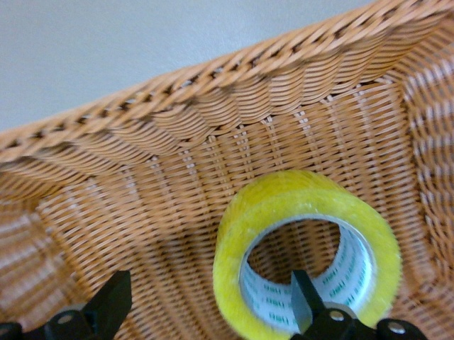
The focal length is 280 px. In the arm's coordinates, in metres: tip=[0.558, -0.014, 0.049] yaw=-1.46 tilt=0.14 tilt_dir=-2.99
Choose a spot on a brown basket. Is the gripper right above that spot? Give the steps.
Brown basket: pixel (122, 182)
Where the gripper would land: (211, 276)
Gap right in the image ~ -0.066 m
Gap up in the image ~ 0.049 m
Image right, in the arm's axes = (cos(yaw), sin(yaw)) = (cos(-1.46), sin(-1.46)) = (0.111, -0.994)
Image up, in the arm's axes = (-sin(yaw), cos(yaw)) = (0.994, 0.111)
Move = gap right * image right + gap up * image up = -0.066 * (0.111, -0.994) + 0.049 * (0.994, 0.111) = (0.041, 0.071) m
New position = tip + move = (0.558, -0.014) + (0.041, 0.071) = (0.599, 0.057) m
Distance to move = sqrt(0.041**2 + 0.071**2) = 0.082 m
Lined up (within 0.02 m)? 0.082 >= 0.02, so no
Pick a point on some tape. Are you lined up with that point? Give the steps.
Tape: pixel (362, 279)
Where the gripper would land: (211, 276)
Gap right in the image ~ 0.095 m
Gap up in the image ~ -0.011 m
Image right, in the arm's axes = (cos(yaw), sin(yaw)) = (cos(-1.46), sin(-1.46)) = (0.111, -0.994)
Image up, in the arm's axes = (-sin(yaw), cos(yaw)) = (0.994, 0.111)
Move = gap right * image right + gap up * image up = 0.095 * (0.111, -0.994) + (-0.011) * (0.994, 0.111) = (0.000, -0.096) m
New position = tip + move = (0.558, -0.014) + (0.000, -0.096) = (0.558, -0.110) m
Distance to move = sqrt(0.000**2 + (-0.096)**2) = 0.096 m
Lined up (within 0.02 m)? 0.096 >= 0.02, so no
